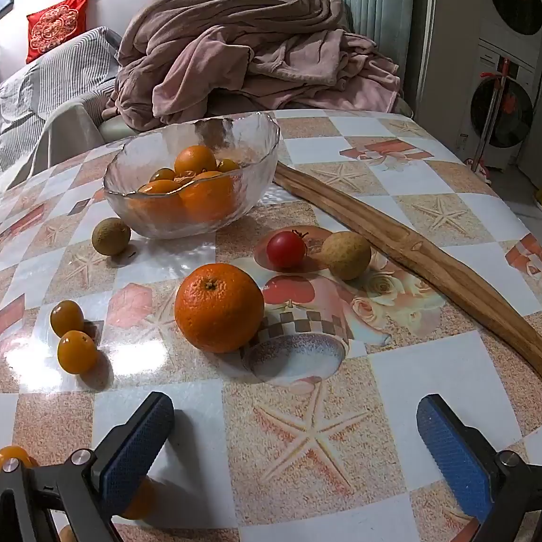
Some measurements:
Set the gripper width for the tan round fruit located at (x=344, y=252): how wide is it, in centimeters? The tan round fruit located at (x=344, y=252): about 2.5 cm.
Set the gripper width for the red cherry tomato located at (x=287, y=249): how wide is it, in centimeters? The red cherry tomato located at (x=287, y=249): about 2.1 cm.
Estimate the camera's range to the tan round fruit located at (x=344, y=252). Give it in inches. It's roughly 5.4 in from the lens.
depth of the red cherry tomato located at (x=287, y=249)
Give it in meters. Depth: 0.148 m.
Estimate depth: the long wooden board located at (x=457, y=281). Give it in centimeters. The long wooden board located at (x=457, y=281) sits about 13.9 cm away.
